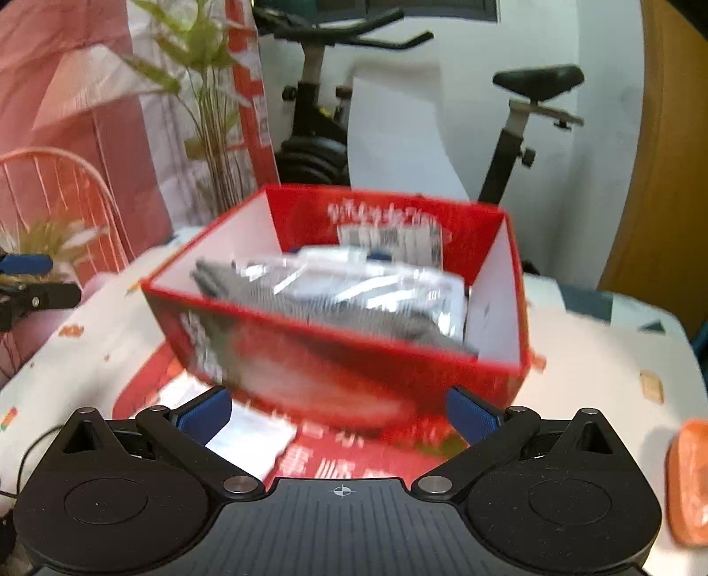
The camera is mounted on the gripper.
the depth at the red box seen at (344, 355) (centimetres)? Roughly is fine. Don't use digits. twenty centimetres
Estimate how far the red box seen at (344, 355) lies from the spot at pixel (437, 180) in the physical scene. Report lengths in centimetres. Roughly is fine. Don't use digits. eighty-one centimetres
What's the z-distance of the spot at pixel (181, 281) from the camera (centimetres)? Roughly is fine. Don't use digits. twenty-nine centimetres
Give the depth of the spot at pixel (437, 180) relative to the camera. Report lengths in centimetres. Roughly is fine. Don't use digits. eighty-six centimetres
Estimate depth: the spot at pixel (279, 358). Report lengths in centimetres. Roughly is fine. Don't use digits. twenty-three centimetres
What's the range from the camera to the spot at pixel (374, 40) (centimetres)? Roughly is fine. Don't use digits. seventy-nine centimetres
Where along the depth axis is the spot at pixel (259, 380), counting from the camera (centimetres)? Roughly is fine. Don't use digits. twenty-six centimetres
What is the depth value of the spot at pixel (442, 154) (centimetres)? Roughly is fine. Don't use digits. eighty-nine centimetres
